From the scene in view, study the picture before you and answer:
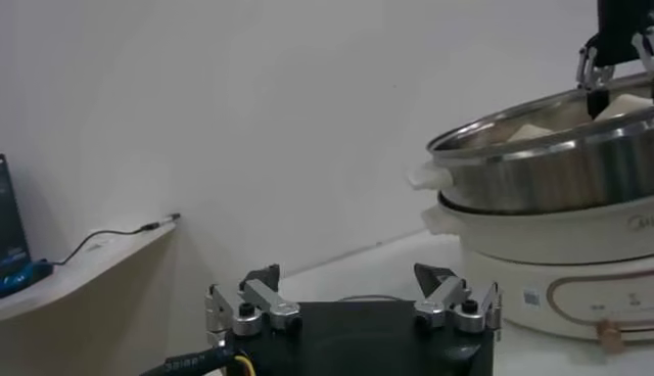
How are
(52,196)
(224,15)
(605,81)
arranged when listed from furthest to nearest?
(52,196), (224,15), (605,81)

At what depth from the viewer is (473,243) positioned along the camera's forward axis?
377 millimetres

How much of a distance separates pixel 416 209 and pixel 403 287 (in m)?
0.249

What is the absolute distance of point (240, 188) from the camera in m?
0.745

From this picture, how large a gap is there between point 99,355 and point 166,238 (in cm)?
34.2

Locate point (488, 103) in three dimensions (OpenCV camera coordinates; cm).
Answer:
(34.5, -19.1, 71.5)

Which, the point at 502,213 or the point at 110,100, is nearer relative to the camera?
the point at 502,213

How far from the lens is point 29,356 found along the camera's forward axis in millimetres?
799

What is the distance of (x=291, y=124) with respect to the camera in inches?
28.46

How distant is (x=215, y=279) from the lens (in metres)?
0.782

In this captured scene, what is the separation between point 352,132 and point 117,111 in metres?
0.503

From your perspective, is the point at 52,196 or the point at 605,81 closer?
the point at 605,81

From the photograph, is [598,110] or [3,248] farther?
[3,248]

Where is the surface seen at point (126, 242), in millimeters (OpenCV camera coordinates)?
(-379, 92, 631)

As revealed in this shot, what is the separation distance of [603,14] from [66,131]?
944 millimetres

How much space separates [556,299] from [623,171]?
13.0 cm

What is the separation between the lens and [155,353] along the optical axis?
806 millimetres

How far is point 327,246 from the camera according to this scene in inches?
30.43

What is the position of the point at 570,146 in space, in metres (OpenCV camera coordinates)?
(0.200, -0.038, 0.274)

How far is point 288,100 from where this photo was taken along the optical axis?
28.12 inches

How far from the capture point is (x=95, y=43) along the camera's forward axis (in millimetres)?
688

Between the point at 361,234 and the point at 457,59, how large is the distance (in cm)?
42.6

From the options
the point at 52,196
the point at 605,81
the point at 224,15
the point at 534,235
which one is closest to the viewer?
the point at 534,235
